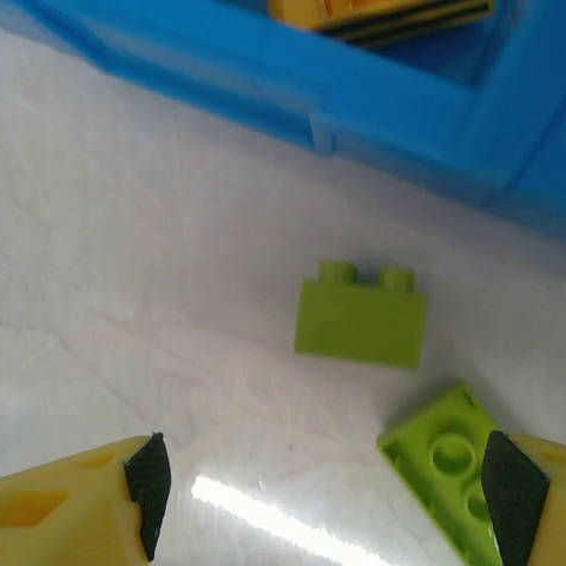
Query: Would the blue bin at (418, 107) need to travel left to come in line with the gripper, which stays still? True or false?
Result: true
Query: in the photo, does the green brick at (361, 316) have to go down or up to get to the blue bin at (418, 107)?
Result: up
